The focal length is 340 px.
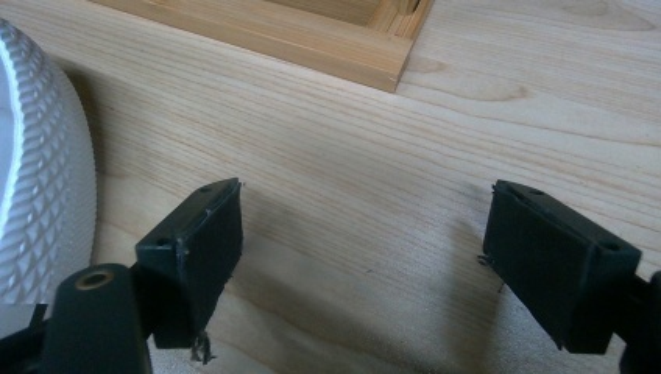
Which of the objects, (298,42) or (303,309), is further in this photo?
(298,42)

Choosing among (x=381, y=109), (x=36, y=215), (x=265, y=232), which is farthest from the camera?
(x=381, y=109)

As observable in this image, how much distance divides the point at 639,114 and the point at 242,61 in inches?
6.22

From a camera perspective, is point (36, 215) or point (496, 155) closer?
point (36, 215)

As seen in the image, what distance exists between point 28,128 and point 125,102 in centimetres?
5.1

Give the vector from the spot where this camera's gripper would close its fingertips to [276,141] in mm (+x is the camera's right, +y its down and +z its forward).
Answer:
(-28, -23, 11)

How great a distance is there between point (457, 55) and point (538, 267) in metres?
0.103

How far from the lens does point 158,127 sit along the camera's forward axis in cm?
12.7

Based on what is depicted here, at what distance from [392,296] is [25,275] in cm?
9.0

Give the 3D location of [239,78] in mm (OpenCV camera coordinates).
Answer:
(-37, -44, 138)

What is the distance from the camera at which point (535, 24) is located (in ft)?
0.504

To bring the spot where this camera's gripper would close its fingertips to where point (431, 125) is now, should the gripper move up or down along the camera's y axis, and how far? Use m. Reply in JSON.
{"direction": "up", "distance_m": 0.029}

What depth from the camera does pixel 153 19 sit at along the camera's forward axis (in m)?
0.154

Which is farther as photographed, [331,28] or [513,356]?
[331,28]

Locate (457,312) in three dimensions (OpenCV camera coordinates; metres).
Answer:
(0.036, 0.036, 0.096)

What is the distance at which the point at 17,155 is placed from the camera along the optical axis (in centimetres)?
8.2

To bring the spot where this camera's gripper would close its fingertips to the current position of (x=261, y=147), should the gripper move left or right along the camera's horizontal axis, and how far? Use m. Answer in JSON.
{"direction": "left", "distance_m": 0.034}

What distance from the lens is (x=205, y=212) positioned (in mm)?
71

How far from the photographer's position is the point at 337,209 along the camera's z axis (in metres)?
0.111

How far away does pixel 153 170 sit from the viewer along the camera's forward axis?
11.8cm

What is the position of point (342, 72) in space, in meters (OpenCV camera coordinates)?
(0.005, -0.046, 0.136)

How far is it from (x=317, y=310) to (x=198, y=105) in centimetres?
9.0

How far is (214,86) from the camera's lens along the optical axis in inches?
5.36

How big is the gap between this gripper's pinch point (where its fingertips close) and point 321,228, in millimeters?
14

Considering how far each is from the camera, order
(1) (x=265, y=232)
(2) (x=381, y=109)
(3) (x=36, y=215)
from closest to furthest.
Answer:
(3) (x=36, y=215) → (1) (x=265, y=232) → (2) (x=381, y=109)

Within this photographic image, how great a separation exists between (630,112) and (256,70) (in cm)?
14.7

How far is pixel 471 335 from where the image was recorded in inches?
3.65
